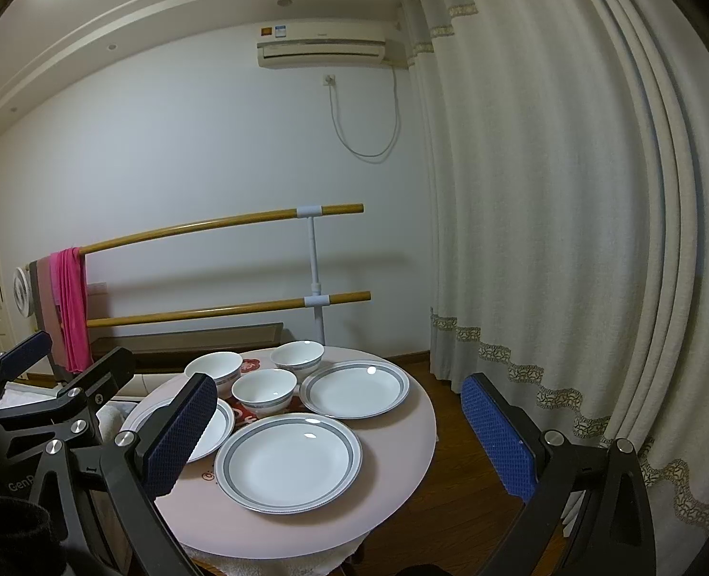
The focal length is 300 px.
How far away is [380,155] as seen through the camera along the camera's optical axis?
1743 millimetres

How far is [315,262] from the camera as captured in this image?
152.9cm

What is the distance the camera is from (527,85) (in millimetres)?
666

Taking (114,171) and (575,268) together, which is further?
(114,171)

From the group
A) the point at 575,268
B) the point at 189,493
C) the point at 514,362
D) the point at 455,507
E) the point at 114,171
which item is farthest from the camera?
the point at 114,171

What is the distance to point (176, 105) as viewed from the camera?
141.6cm

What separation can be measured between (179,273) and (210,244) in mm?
294

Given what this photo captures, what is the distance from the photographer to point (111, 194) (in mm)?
1439

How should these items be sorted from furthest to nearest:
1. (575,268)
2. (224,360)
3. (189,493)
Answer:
1. (575,268)
2. (224,360)
3. (189,493)

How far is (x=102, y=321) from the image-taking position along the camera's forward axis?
50.85 inches

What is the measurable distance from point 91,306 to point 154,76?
1.768 meters

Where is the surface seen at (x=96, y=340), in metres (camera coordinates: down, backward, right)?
(0.387, -1.524, -1.888)

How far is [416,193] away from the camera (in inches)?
72.28

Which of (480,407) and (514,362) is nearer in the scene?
(480,407)

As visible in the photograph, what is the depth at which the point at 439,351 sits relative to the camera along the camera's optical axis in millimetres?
1685

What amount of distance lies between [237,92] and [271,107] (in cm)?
26.8

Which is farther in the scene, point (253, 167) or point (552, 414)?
point (253, 167)

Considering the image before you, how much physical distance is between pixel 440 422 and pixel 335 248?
3.908ft

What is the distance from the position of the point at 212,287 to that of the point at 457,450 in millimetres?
1664

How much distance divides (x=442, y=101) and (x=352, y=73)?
70.1 cm

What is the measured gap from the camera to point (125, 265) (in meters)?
1.557

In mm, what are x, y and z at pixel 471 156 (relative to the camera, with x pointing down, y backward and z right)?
(-602, -1186, 543)

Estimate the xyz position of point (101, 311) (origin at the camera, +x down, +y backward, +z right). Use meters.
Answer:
(0.172, -1.564, -1.852)
